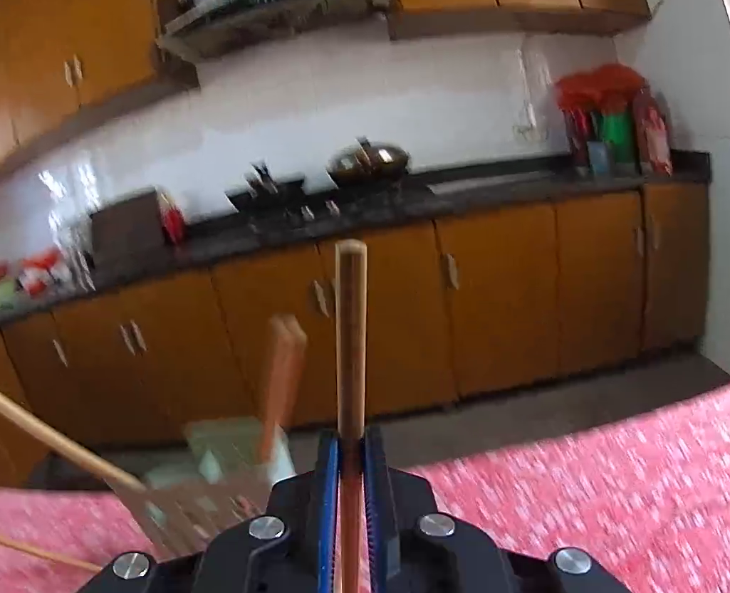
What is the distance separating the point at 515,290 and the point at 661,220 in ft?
2.099

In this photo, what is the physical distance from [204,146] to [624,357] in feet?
6.409

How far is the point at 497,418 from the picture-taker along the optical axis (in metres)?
1.456

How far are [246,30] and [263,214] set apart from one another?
2.458ft

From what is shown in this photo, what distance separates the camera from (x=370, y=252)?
1.361 meters

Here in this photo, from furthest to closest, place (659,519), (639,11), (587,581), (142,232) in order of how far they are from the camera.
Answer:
(142,232), (639,11), (659,519), (587,581)

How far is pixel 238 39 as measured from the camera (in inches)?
59.58

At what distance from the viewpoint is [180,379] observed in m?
1.484

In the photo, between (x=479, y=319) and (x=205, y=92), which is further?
(x=205, y=92)

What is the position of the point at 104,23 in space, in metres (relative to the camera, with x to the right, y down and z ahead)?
(-1.008, -1.111, 1.268)

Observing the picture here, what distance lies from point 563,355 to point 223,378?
1229 millimetres

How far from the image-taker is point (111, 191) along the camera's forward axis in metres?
1.830

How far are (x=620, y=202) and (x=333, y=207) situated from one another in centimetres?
100.5

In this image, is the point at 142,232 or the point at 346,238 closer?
the point at 346,238

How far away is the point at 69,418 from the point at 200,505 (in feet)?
5.869

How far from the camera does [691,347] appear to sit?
5.069 feet

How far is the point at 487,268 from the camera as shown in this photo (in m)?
1.376

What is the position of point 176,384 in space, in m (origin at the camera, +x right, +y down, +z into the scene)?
(-0.693, 0.314, 1.491)

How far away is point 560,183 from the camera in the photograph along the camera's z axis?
1402mm

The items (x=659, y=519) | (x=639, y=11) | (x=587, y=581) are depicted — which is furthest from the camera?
(x=639, y=11)

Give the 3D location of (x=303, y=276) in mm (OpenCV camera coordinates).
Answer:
(-192, -64, 1380)

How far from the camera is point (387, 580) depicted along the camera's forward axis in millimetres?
64

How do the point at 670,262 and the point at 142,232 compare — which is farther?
the point at 142,232
